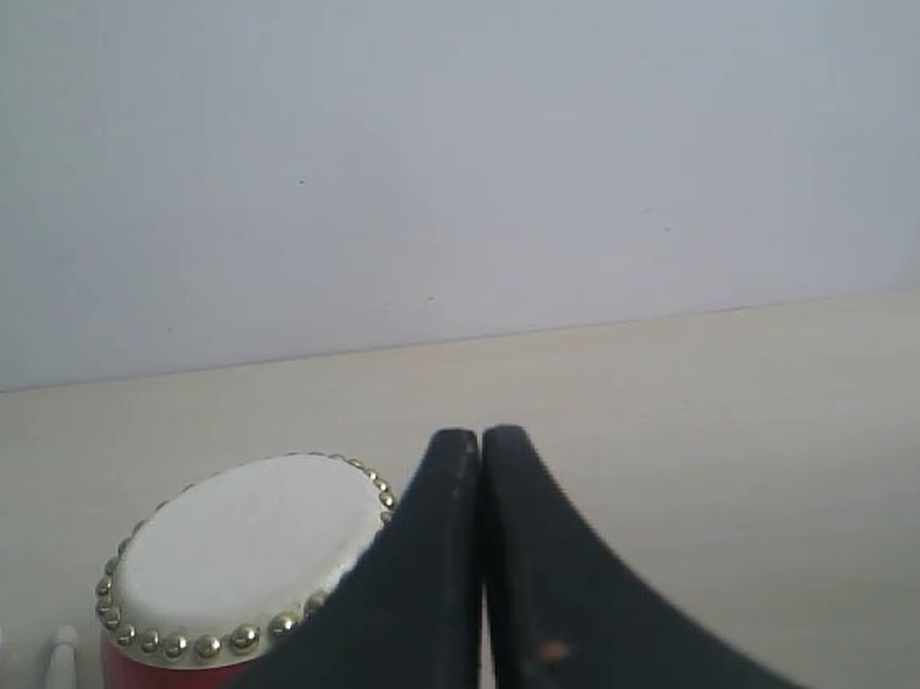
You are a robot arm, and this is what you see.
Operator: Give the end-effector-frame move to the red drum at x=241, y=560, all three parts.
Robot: 84 millimetres left, 136 millimetres down and 148 millimetres forward.
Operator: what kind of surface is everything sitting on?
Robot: A plain, light beige surface that meets a pale wall at the back.
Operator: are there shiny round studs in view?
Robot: Yes, they run around the rim of the drum.
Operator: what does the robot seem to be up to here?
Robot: Probably reaching for the drum or its stick
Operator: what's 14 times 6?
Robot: 84
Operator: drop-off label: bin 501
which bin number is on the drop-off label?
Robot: The label says bin 501.
